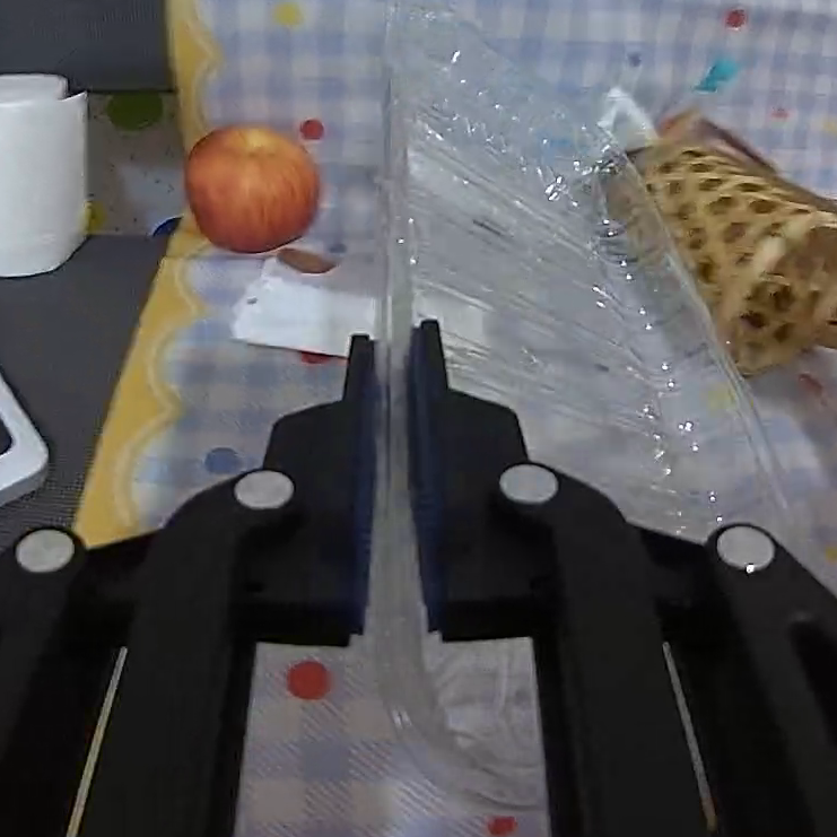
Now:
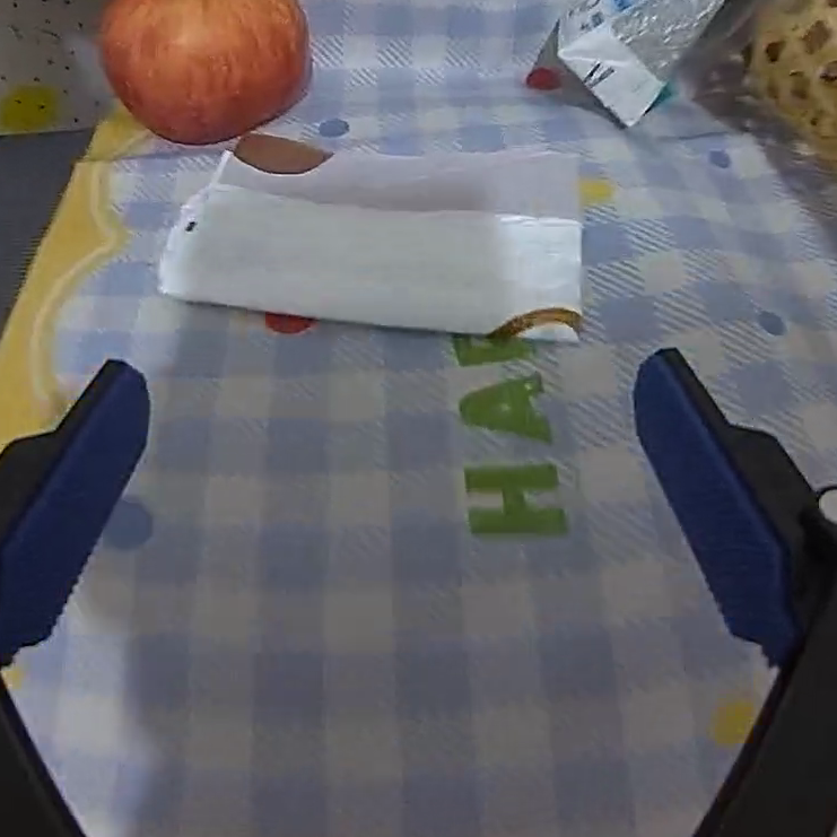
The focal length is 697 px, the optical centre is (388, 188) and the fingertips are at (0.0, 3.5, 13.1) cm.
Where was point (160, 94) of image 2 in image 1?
[228, 219]
